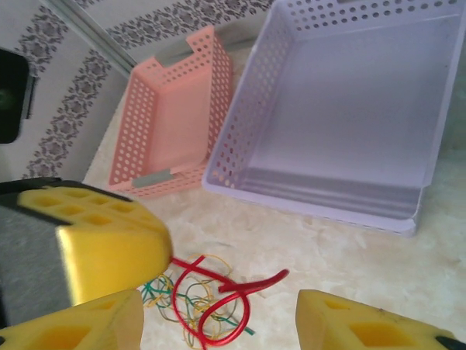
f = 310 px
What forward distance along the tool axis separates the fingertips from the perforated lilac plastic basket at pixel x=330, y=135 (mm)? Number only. 345
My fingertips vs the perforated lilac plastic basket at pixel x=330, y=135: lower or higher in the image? lower
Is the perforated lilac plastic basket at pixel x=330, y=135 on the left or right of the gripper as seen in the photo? right
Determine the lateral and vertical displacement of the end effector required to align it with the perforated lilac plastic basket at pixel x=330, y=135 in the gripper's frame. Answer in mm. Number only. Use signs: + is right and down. (158, 44)
